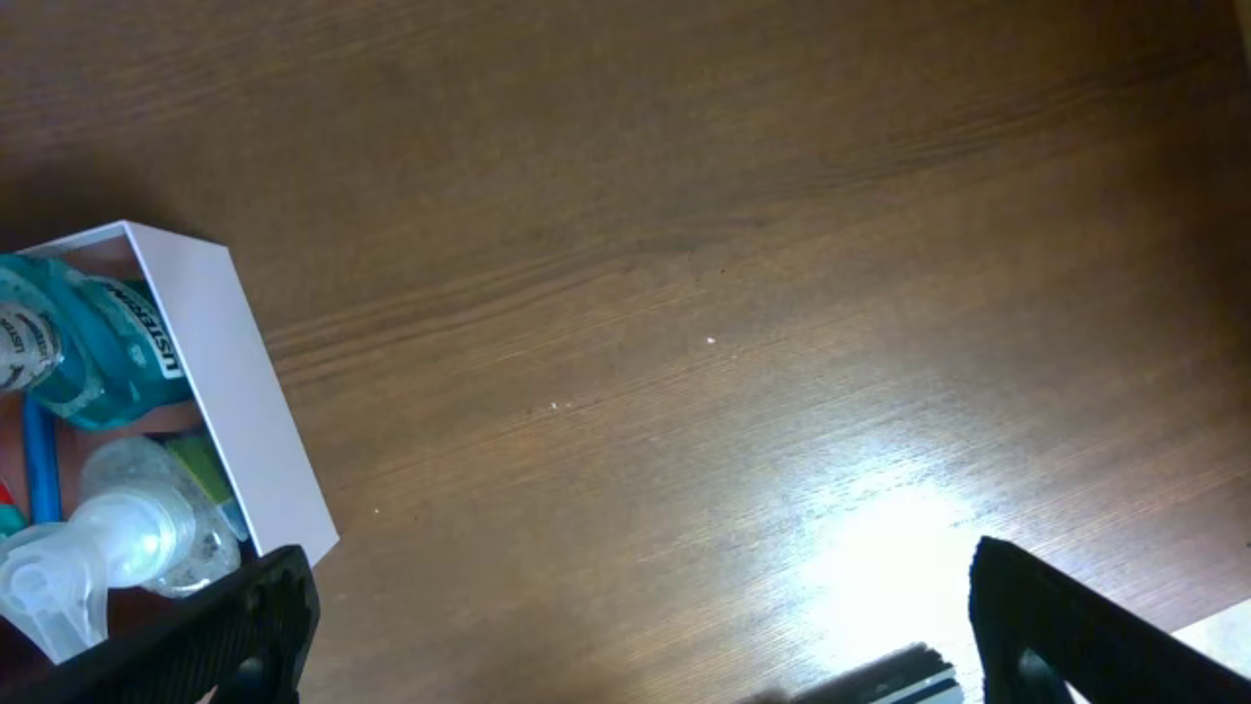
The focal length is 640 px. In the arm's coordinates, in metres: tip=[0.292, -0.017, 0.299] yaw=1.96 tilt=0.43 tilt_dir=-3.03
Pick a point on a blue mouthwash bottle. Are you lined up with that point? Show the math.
Blue mouthwash bottle: at (88, 358)
Where the gripper would land: (561, 396)
Gap right in the picture ≈ -0.188 m
Gap up in the picture ≈ 0.029 m
Picture right, in the arm's axes = (cos(yaw), sin(yaw)) = (cos(1.96), sin(1.96)) = (-0.379, 0.925)
Picture up, in the arm's axes = (-sin(yaw), cos(yaw)) = (-0.925, -0.379)
Move = gap right × picture right + gap up × picture up = -0.188 × (-0.379, 0.925) + 0.029 × (-0.925, -0.379) = (0.044, -0.185) m
Target = tip + move = (0.292, -0.017) + (0.044, -0.185) = (0.336, -0.202) m
Distance to move = √(0.044² + (-0.185)²) = 0.190 m
Lined up (within 0.02 m)? 0.190 ≥ 0.02, so no
